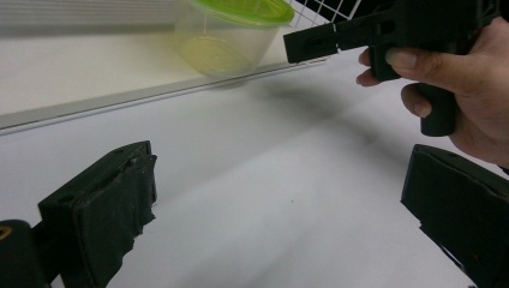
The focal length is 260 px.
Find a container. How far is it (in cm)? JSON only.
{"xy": [225, 28], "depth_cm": 19.9}
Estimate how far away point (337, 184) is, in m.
0.21
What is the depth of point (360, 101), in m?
0.33
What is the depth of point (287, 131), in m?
0.23
